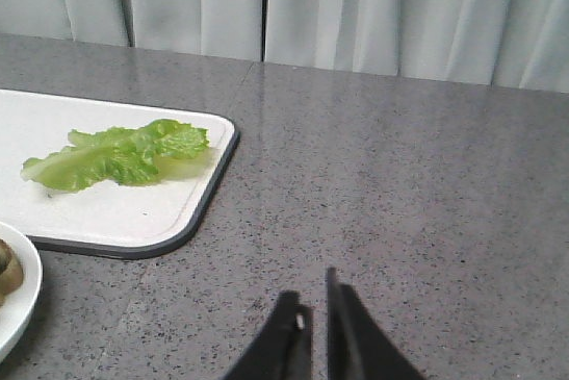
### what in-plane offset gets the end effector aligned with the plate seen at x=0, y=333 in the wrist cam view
It needs 0.183 m left and 0.115 m down.

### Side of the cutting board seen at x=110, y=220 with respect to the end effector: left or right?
From what I can see, left.

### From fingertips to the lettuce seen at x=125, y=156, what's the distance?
It's 0.386 m.

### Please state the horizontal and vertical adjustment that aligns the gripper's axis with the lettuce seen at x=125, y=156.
In the gripper's frame, pointing the fingers straight at the lettuce seen at x=125, y=156 calls for a shift of 0.169 m left and 0.065 m down.

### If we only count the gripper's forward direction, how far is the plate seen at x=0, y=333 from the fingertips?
Looks like 0.153 m.

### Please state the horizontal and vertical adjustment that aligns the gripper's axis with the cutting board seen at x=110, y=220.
Move the gripper 0.161 m left and 0.096 m down.

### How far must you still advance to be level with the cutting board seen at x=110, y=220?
About 0.273 m.

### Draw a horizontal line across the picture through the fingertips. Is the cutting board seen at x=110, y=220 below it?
No.

